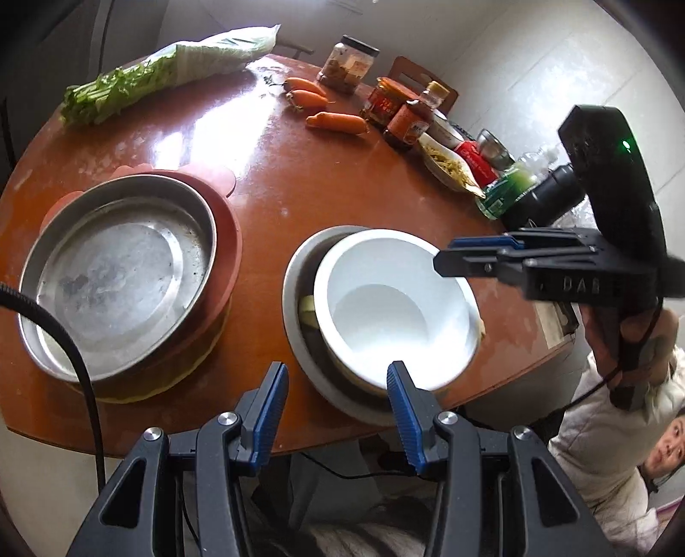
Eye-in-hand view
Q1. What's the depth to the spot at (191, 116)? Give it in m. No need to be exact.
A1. 0.23 metres

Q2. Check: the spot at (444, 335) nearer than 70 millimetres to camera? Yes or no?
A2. No

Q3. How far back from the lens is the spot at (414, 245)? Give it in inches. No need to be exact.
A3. 7 inches

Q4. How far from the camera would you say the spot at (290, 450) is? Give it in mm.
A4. 149 millimetres

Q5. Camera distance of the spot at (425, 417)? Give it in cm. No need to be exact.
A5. 8 centimetres

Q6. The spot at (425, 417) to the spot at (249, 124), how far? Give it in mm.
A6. 355 millimetres

